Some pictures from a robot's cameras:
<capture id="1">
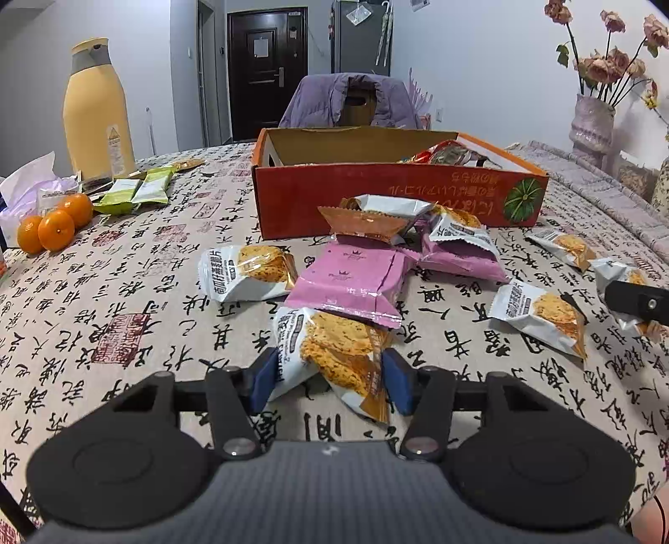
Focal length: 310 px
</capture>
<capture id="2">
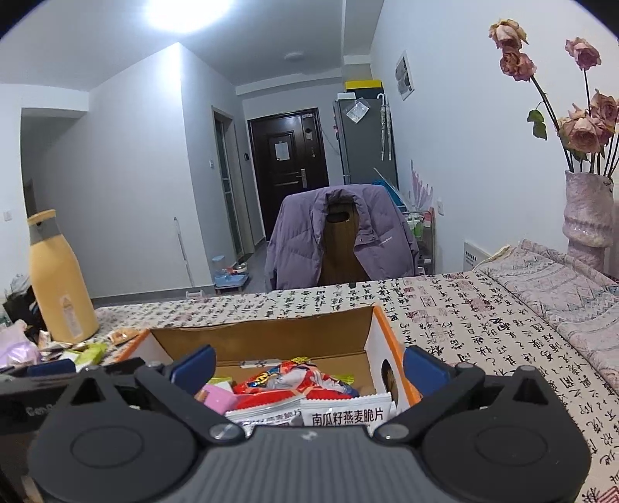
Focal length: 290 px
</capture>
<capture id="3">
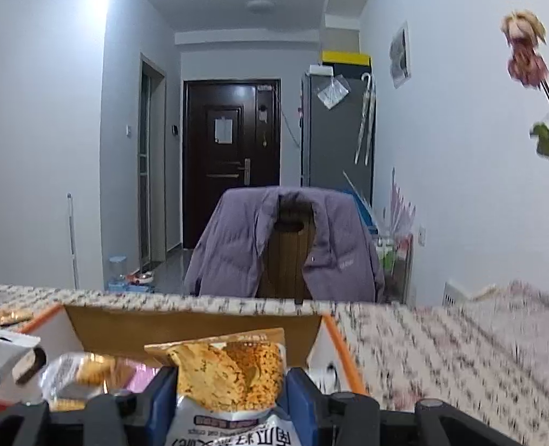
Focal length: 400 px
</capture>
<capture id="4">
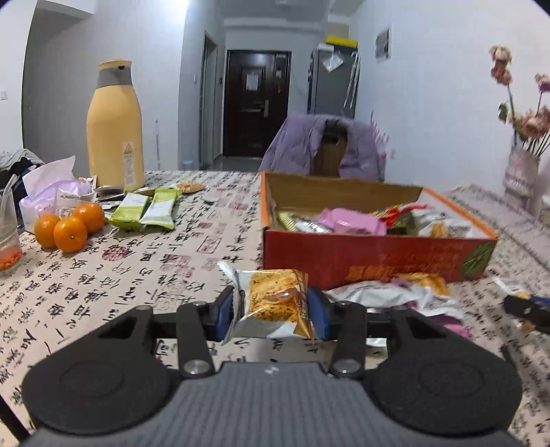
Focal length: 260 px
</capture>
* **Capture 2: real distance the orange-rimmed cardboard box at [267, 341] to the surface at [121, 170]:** 3085mm
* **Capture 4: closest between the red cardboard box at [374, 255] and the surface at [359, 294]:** The surface at [359, 294]
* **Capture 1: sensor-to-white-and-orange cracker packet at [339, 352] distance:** 141mm
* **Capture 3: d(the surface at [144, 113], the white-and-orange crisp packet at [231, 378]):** 3973mm
